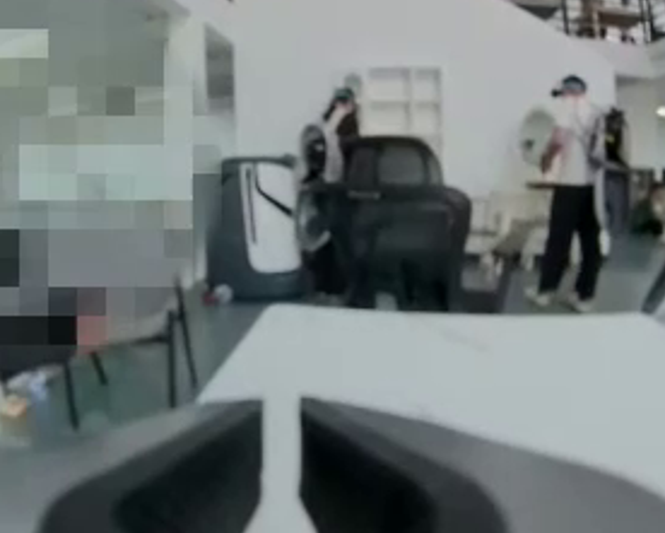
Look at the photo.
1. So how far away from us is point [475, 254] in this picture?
3.64 metres
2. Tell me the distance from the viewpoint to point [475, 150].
3.23 metres
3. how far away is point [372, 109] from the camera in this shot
3.18 metres
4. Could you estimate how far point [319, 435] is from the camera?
0.10 metres
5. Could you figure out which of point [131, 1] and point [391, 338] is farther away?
Point [131, 1]
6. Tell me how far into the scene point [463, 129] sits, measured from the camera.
3.18 metres
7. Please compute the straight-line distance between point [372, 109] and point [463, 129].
0.87 metres
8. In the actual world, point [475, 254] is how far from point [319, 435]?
3.83 metres
